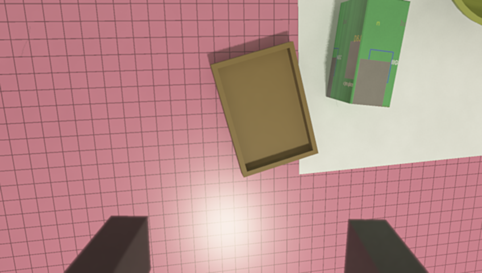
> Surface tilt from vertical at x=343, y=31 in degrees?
approx. 0 degrees
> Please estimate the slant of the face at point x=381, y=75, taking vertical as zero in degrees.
approx. 90 degrees
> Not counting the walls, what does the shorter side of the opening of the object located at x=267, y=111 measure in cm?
approx. 6 centimetres
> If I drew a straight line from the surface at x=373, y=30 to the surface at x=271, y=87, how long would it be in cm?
approx. 9 centimetres
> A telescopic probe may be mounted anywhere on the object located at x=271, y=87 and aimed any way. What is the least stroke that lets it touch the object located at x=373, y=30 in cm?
approx. 2 centimetres
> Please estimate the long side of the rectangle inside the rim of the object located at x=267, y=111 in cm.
approx. 9 centimetres
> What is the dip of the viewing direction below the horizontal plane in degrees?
approx. 74 degrees
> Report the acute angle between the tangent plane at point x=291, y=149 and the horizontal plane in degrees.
approx. 0 degrees
